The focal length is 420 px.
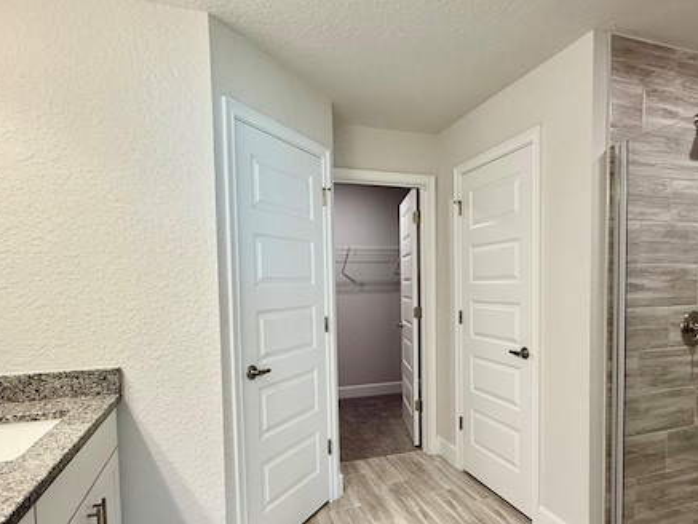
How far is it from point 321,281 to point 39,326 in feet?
4.38

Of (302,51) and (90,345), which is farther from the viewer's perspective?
(302,51)

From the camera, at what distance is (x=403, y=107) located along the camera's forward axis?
280cm

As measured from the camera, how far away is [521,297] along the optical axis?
230cm

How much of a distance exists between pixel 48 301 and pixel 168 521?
98 centimetres

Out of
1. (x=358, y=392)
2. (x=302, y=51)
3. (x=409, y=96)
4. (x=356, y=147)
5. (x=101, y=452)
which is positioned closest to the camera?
(x=101, y=452)

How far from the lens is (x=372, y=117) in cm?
296

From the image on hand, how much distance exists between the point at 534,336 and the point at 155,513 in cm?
196

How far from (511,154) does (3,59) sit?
7.51 feet

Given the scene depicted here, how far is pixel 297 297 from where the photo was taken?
228 cm

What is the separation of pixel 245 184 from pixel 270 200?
18cm

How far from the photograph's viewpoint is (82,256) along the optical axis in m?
1.66

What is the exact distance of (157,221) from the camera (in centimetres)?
175

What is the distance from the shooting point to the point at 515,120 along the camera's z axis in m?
2.43

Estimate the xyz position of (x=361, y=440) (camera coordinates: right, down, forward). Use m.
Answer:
(0.12, 1.56, 3.50)

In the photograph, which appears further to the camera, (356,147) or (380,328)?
(380,328)

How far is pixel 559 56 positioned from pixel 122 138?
6.56 feet

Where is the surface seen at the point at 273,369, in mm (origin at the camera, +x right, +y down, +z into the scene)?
(-369, 550, 2080)

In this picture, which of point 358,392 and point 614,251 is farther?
point 358,392

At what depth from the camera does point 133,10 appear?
5.87 feet

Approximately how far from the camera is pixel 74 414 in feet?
4.59

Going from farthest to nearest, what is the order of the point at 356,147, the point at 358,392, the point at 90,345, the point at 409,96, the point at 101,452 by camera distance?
the point at 358,392 > the point at 356,147 > the point at 409,96 > the point at 90,345 > the point at 101,452

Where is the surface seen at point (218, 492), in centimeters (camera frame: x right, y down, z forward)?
(-55, 98, 171)
